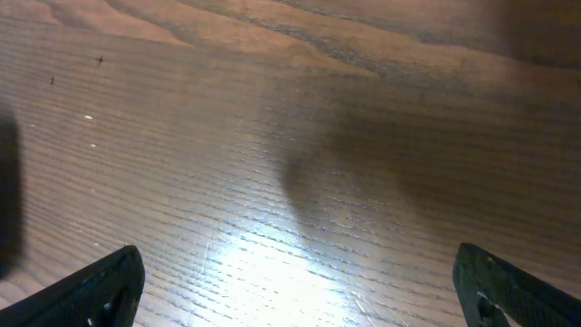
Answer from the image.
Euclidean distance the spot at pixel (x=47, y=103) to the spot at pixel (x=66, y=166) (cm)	4.5
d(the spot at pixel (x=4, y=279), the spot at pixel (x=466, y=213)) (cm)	27.4
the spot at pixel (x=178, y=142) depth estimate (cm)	17.5
